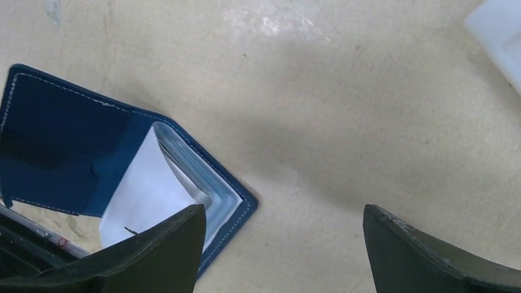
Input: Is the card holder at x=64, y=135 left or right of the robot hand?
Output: Left.
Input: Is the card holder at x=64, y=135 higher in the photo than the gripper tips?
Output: Yes.
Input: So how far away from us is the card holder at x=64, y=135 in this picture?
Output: 7.7 in.
